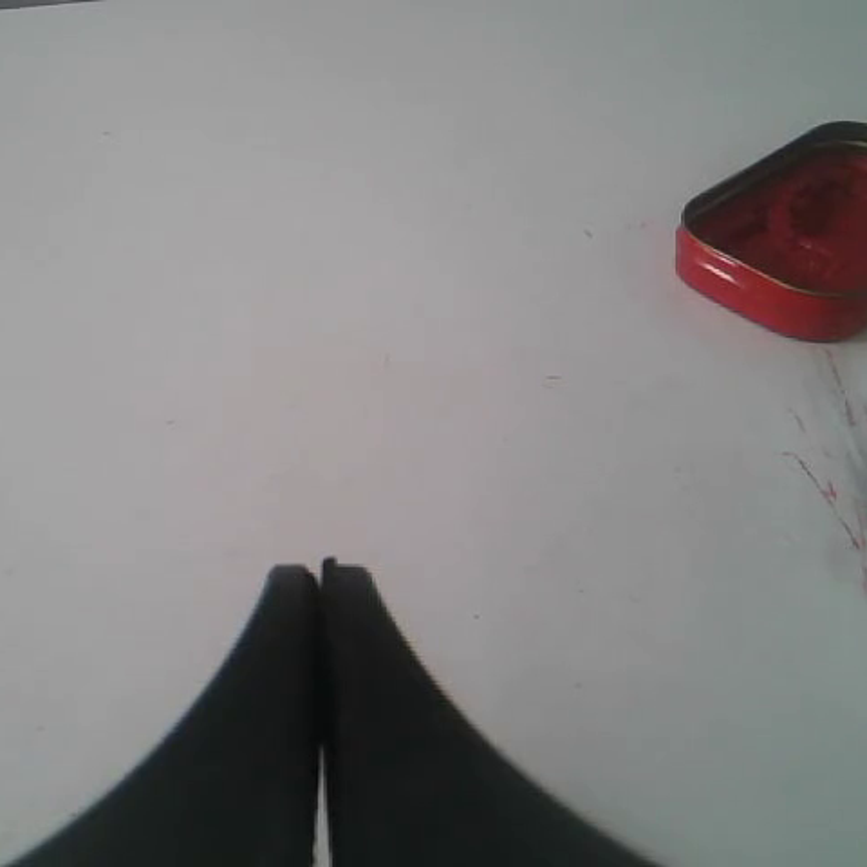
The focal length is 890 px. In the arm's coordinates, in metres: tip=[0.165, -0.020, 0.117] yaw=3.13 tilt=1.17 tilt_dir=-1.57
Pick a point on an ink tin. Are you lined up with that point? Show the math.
Ink tin: pixel (799, 253)
Going straight down, the gripper lands: below the picture
Error right in the picture ≈ 0.189 m
Error up in the picture ≈ 0.229 m
Picture right, in the arm's axes = (cos(yaw), sin(yaw)) = (cos(3.13), sin(3.13)) = (-1.000, 0.012)
Picture up, in the arm's axes = (-sin(yaw), cos(yaw)) = (-0.012, -1.000)
Move = error right × picture right + error up × picture up = 0.189 × (-1.000, 0.012) + 0.229 × (-0.012, -1.000) = (-0.192, -0.227) m
Goal = tip + move = (0.165, -0.020) + (-0.192, -0.227) = (-0.027, -0.247) m
Distance to move = √((-0.192)² + (-0.227)²) = 0.297 m
Lined up (within 0.02 m)? 0.297 ≥ 0.02, so no
